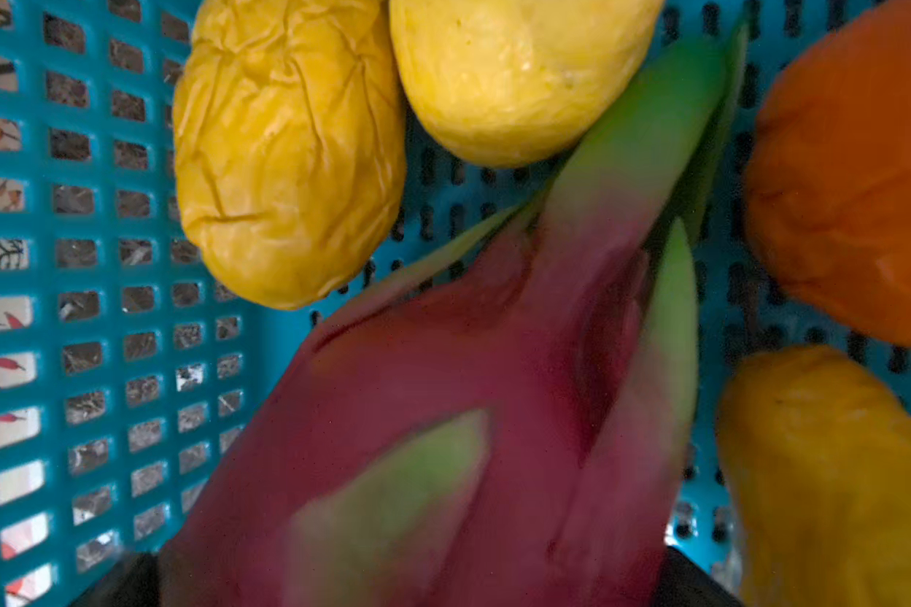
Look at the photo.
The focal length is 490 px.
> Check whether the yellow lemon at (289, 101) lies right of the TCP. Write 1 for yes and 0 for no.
0
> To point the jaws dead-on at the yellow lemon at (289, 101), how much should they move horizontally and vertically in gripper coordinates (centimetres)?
left: 2.2 and up: 7.6
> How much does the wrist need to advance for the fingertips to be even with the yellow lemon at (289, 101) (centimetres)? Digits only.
4.4
